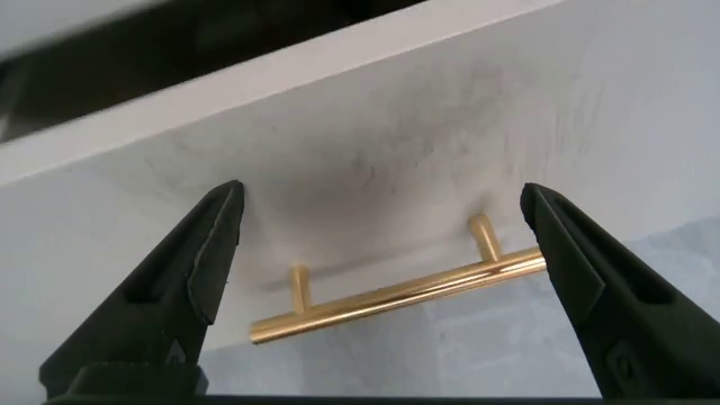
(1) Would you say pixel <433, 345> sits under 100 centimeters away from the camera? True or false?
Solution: true
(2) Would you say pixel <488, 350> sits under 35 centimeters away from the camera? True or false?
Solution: false
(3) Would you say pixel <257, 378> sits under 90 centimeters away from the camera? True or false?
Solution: true
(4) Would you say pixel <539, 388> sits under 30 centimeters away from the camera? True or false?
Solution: false
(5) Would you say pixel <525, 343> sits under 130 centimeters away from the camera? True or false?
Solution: true
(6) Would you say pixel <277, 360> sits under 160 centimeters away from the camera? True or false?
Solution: true
